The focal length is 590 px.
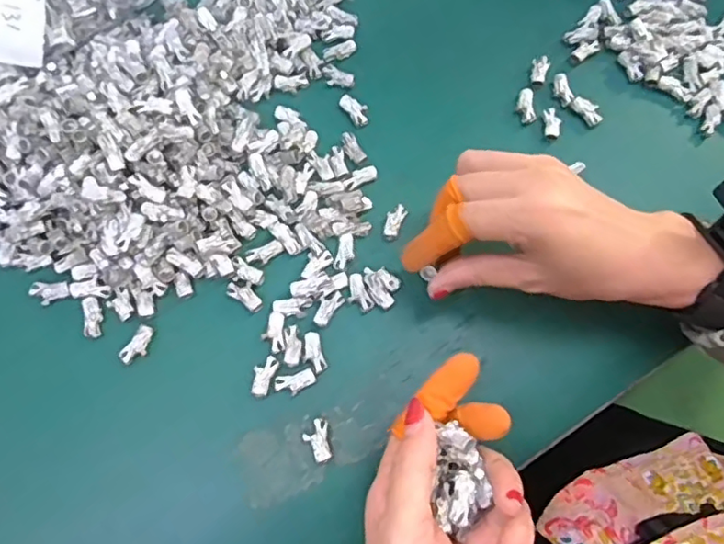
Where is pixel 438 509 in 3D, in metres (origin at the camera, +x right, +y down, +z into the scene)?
(0.034, 0.106, 0.264)

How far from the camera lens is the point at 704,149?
0.402 m

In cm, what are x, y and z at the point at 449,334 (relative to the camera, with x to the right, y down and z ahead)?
(5.2, 3.7, 34.6)

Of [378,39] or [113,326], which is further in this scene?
[378,39]

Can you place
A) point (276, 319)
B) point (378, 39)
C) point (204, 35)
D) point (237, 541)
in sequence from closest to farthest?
1. point (237, 541)
2. point (276, 319)
3. point (204, 35)
4. point (378, 39)

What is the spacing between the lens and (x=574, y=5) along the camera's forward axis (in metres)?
0.429

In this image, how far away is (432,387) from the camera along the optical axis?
279 millimetres

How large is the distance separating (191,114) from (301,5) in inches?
4.75

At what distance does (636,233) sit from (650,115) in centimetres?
15.0

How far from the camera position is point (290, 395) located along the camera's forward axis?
32.7 cm

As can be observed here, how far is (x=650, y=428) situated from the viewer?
19.38 inches

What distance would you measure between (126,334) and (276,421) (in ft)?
0.322

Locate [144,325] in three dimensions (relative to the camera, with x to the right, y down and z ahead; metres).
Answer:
(-0.122, 0.030, 0.332)

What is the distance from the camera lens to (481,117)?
1.321 ft

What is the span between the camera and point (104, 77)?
1.110 ft

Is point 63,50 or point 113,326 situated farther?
point 63,50

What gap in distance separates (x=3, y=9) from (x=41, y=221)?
0.418ft

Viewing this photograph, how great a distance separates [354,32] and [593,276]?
0.236 metres

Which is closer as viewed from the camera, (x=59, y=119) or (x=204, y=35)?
(x=59, y=119)

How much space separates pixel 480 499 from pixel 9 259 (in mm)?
287

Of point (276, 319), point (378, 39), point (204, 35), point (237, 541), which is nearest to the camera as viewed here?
point (237, 541)

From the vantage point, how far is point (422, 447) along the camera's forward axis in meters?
0.260

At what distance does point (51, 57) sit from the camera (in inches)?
14.33
